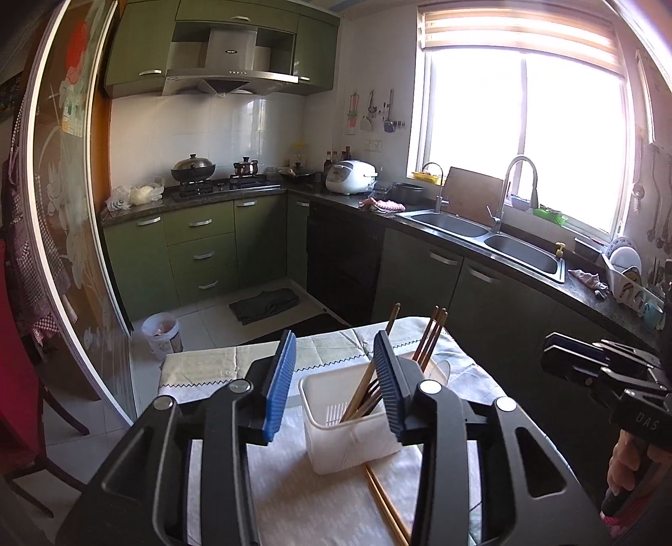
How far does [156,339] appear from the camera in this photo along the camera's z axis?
3.665 ft

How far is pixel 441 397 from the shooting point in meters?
0.070

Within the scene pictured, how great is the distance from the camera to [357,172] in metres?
1.488

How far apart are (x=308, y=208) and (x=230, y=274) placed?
0.704 m

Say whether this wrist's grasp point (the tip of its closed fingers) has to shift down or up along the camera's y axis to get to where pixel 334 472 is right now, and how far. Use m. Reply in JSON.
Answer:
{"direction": "down", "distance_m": 0.219}

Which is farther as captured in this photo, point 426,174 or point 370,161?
point 370,161

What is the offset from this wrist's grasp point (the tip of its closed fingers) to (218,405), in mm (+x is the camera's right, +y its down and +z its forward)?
(-34, 4, -66)

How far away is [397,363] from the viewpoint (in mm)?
90

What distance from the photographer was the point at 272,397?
7.4cm

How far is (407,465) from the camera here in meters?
0.270

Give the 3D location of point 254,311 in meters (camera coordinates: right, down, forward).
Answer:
(-0.546, 0.250, 1.703)

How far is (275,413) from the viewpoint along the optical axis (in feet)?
0.242

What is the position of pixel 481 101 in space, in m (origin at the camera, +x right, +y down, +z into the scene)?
(0.894, -1.049, 1.110)

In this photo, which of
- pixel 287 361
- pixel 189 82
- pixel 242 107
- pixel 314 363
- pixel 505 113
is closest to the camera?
pixel 287 361

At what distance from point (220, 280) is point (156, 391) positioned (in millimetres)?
880

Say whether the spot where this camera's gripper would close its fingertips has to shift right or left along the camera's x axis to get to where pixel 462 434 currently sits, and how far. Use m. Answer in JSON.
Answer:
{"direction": "right", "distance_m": 0.035}

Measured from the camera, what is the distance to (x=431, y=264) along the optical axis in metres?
0.997

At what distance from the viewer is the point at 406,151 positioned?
153.2 centimetres

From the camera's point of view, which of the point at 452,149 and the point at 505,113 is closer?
the point at 505,113

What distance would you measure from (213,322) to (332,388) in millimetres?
1568

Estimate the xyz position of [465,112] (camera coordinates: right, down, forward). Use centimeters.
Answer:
(82.0, -101.3, 121.9)

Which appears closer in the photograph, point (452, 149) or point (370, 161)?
point (452, 149)

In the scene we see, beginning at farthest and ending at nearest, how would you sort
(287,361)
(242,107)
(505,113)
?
(242,107) > (505,113) > (287,361)

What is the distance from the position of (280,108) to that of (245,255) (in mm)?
1353

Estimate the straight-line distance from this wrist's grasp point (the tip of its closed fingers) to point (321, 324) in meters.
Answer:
1.544

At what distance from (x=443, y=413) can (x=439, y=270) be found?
990mm

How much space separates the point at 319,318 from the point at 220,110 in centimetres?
178.6
